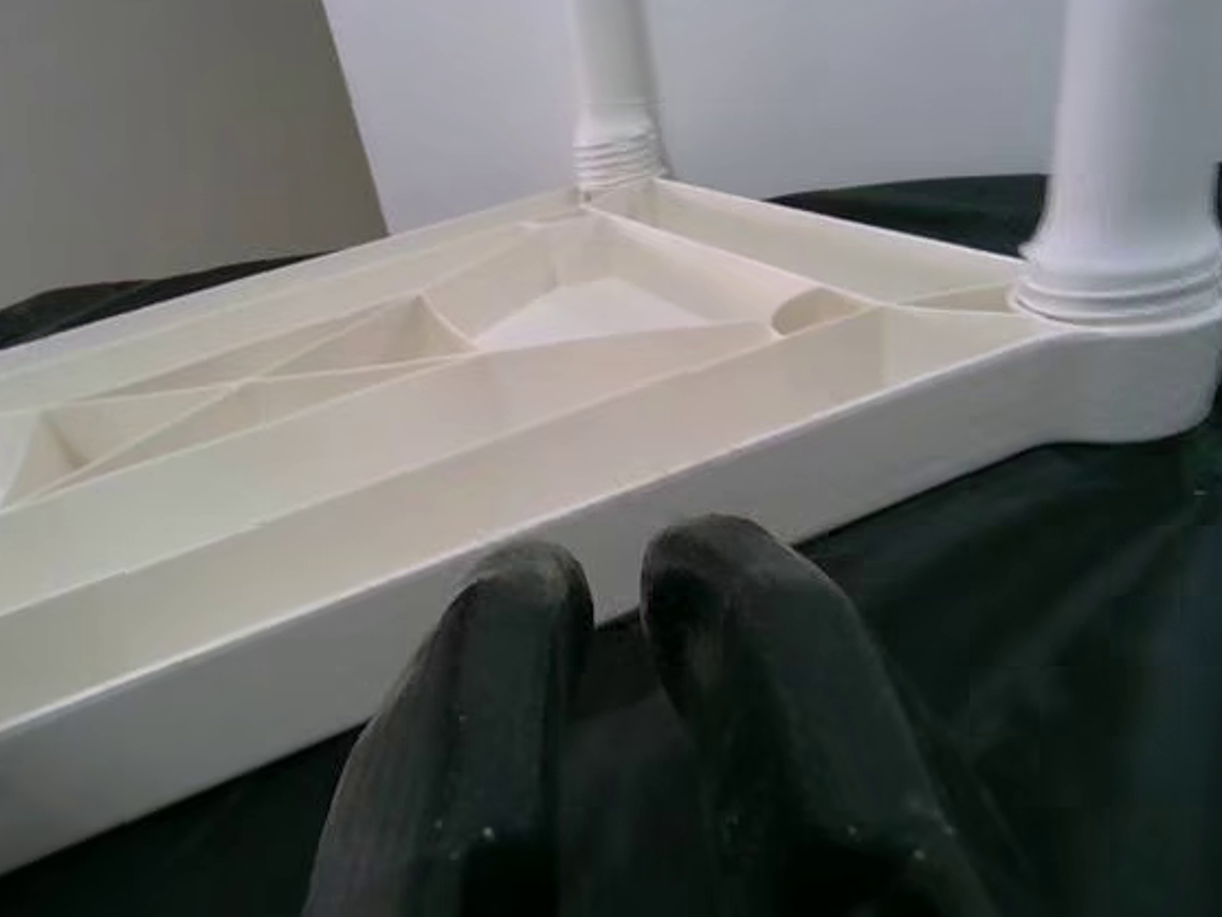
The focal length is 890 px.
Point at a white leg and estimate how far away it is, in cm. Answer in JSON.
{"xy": [618, 137], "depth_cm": 46.2}
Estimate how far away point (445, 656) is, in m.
0.071
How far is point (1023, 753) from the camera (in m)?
0.144
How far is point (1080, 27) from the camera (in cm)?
18.6
